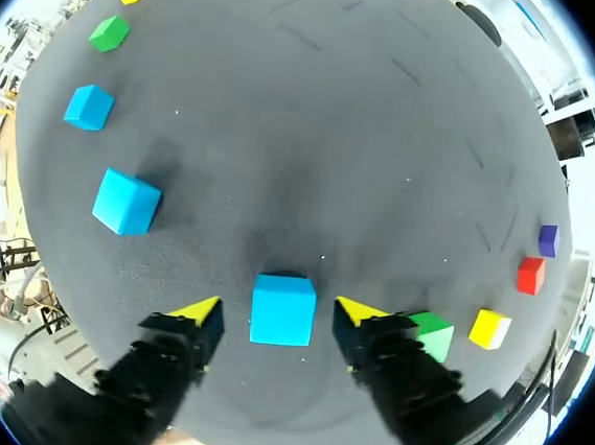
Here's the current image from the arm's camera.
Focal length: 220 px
Depth estimate for the blue cube at 281,308, please. Give it in inches.
3.7

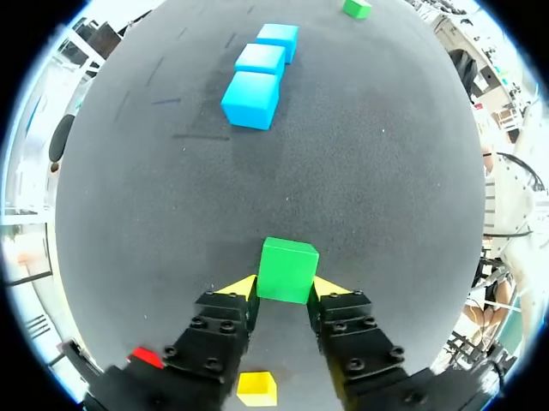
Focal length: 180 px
Depth estimate for pixel 242,70, please. Give it in inches.
3.8

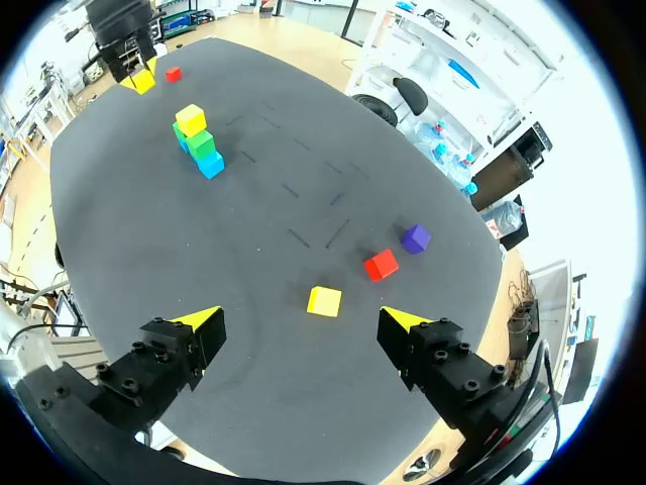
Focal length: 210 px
Depth estimate for the loose yellow cube at 323,299, please. Give it in inches.
9.1

